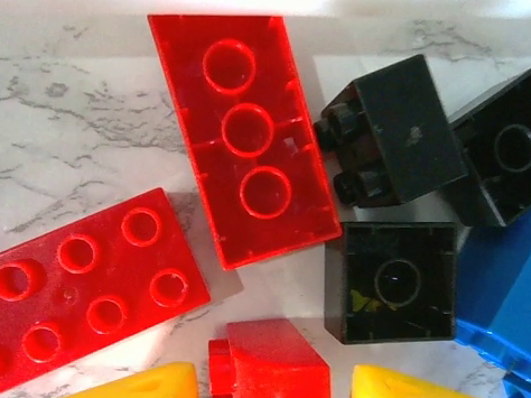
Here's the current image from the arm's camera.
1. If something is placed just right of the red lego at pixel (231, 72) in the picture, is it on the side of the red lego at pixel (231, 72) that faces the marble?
no
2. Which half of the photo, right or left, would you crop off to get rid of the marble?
left
